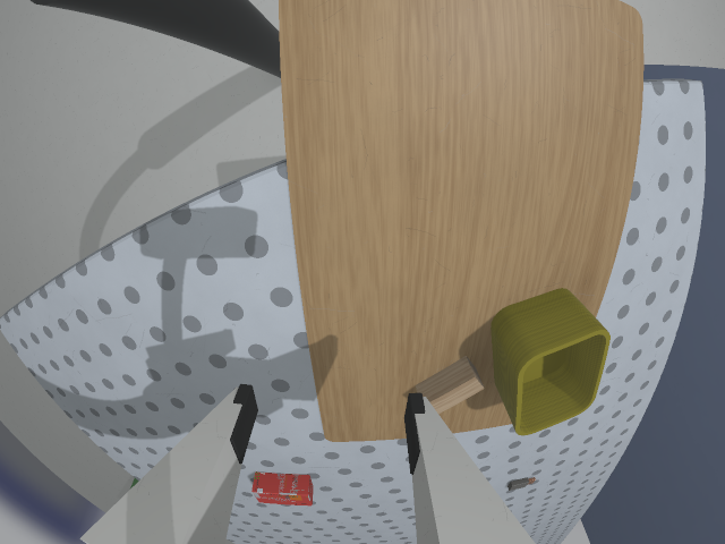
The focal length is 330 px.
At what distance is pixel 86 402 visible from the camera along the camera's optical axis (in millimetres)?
264

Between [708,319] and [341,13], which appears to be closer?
[341,13]

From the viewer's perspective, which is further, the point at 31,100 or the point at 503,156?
the point at 31,100

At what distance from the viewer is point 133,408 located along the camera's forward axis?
0.859 ft

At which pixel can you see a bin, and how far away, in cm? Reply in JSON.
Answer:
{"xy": [551, 375], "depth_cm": 24.4}

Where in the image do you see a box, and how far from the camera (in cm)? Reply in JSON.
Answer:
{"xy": [283, 489], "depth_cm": 29.2}

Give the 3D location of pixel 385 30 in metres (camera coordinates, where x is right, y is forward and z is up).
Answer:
(0.012, 0.135, 0.120)

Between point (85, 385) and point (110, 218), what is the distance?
3.280 ft

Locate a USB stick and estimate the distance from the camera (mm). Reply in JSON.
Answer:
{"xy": [520, 483], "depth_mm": 346}

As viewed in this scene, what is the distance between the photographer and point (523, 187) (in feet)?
0.57

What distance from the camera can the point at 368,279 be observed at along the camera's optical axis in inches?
7.86

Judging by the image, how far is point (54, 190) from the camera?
0.88m

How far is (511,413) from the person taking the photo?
0.21 metres

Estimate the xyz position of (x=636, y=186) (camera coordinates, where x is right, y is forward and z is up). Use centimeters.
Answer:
(19.4, 17.5, 6.1)

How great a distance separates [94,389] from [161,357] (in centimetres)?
13.0

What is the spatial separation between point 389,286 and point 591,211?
14.6 centimetres

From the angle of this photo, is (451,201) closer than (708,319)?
Yes

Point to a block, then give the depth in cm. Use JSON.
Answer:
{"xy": [451, 384], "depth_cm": 22.1}

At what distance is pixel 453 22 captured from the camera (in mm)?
132

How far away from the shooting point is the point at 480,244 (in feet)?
0.63

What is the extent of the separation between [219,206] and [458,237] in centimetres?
14.0
